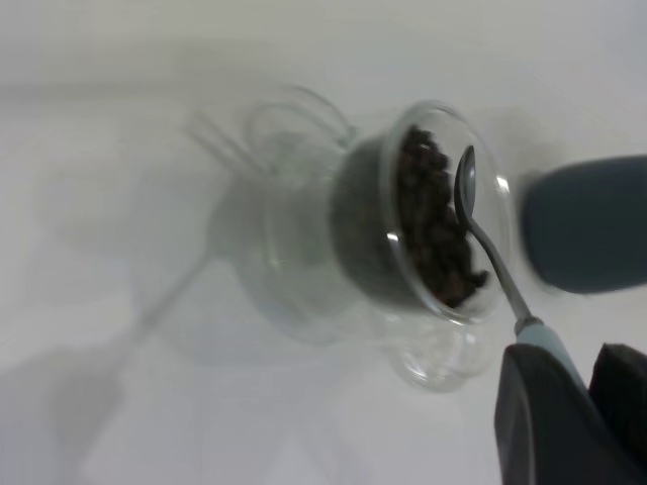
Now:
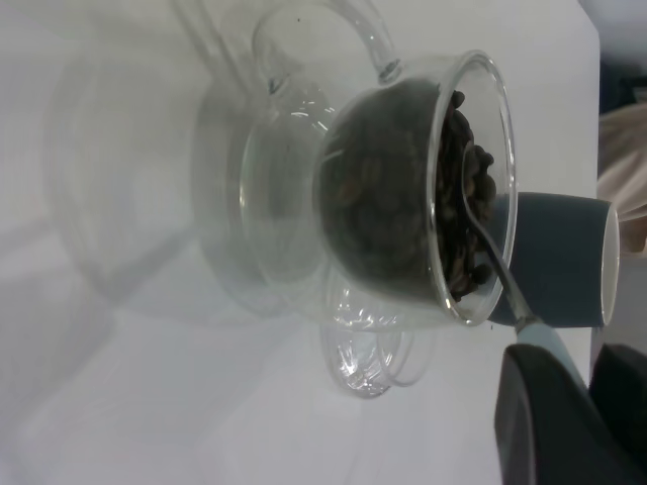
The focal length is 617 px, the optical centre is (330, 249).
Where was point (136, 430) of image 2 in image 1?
[235, 453]
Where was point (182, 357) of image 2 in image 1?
[259, 390]
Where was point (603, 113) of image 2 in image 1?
out of view
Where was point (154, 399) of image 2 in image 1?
[243, 427]
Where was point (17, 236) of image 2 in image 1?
[112, 333]
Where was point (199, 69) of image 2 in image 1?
[221, 170]
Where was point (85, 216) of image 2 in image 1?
[157, 306]
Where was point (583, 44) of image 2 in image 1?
out of view
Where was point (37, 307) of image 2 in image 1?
[138, 378]
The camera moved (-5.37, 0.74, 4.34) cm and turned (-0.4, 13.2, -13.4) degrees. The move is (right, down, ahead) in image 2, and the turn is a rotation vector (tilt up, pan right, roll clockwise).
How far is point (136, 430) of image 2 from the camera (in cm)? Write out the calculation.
In image 1: (235, 453)
Lens distortion: small
With the camera's turn undone = (235, 453) rotated by (0.4, -13.2, 13.4) degrees = (34, 416)
Shift in x = 34 - 136 = -102 px
Pixels from centre = 34 - 330 = -296 px
Depth = (focal length · move right - pixels from centre · move ahead) / shift = (617 · (-5.37) - (-296) · 4.34) / (-102) = (-3313.29 - (-1284.64)) / (-102) = -2028.65 / (-102) = 19.9 cm
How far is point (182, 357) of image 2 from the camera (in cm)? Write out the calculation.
In image 1: (259, 390)
Lens distortion: small
With the camera's turn undone = (259, 390) rotated by (0.4, -13.2, 13.4) degrees = (77, 355)
Shift in x = 77 - 182 = -105 px
Pixels from centre = 77 - 330 = -253 px
Depth = (focal length · move right - pixels from centre · move ahead) / shift = (617 · (-5.37) - (-253) · 4.34) / (-105) = (-3313.29 - (-1098.02)) / (-105) = -2215.27 / (-105) = 21.1 cm
